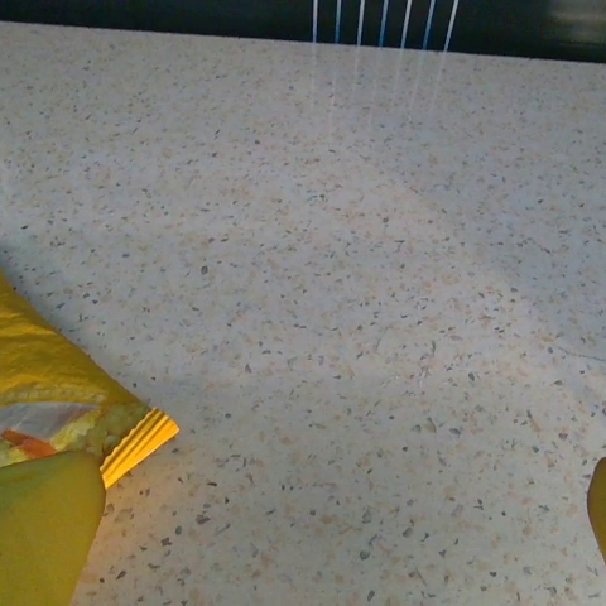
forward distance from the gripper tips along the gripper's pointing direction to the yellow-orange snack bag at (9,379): 6 cm
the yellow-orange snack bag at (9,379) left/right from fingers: left 11 cm
